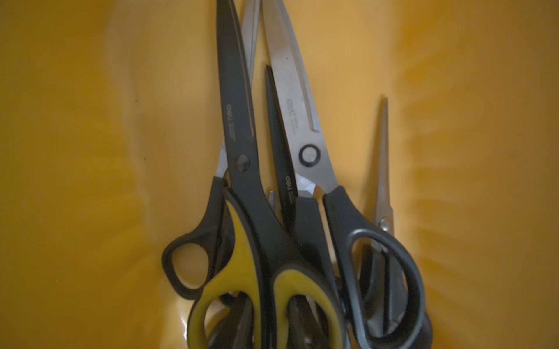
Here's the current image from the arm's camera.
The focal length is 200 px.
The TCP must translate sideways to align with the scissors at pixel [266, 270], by 0.4 cm left.
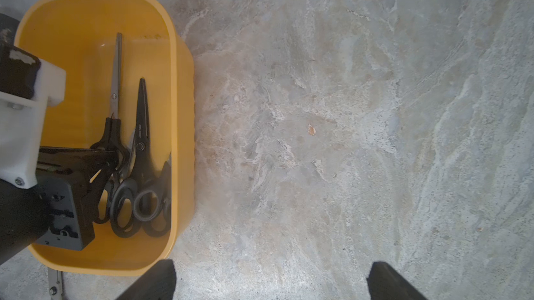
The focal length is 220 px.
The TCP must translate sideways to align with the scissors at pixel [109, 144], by 19.3 cm left.
